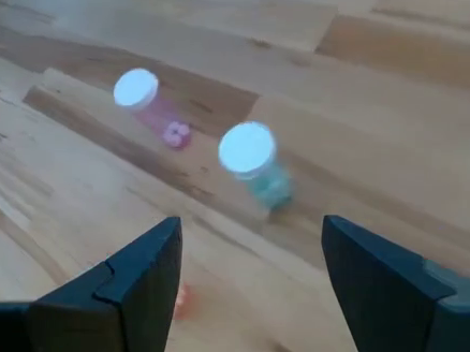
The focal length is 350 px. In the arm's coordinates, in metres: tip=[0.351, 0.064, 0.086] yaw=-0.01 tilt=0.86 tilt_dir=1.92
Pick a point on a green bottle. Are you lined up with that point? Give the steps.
Green bottle: at (252, 162)
Spot straight below the gripper: (311, 273)
Offset right in the picture ~ -0.012 m
Offset up in the picture ~ 0.042 m
Picture right, in the arm's axes = (cos(yaw), sin(yaw)) = (cos(-0.01), sin(-0.01)) = (1.000, -0.010)
Picture up, in the arm's axes = (-sin(yaw), cos(yaw)) = (0.010, 1.000)
Move = offset right * picture right + offset up * picture up = -0.012 * (1.000, -0.010) + 0.042 * (0.010, 1.000) = (-0.012, 0.042) m
Goal = tip + move = (0.351, 0.064) + (-0.012, 0.042) = (0.339, 0.106) m
Distance to move = sqrt((-0.012)**2 + 0.042**2) = 0.044 m
Lined up (within 0.02 m)? 0.044 >= 0.02, so no
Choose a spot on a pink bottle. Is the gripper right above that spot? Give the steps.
Pink bottle: at (148, 100)
Spot straight below the gripper: (311, 273)
Offset right in the picture ~ -0.075 m
Offset up in the picture ~ 0.094 m
Picture right, in the arm's axes = (cos(yaw), sin(yaw)) = (cos(-0.01), sin(-0.01)) = (1.000, -0.010)
Picture up, in the arm's axes = (-sin(yaw), cos(yaw)) = (0.010, 1.000)
Move = offset right * picture right + offset up * picture up = -0.075 * (1.000, -0.010) + 0.094 * (0.010, 1.000) = (-0.074, 0.095) m
Goal = tip + move = (0.351, 0.064) + (-0.074, 0.095) = (0.277, 0.159) m
Distance to move = sqrt((-0.074)**2 + 0.095**2) = 0.120 m
Lined up (within 0.02 m)? 0.120 >= 0.02, so no
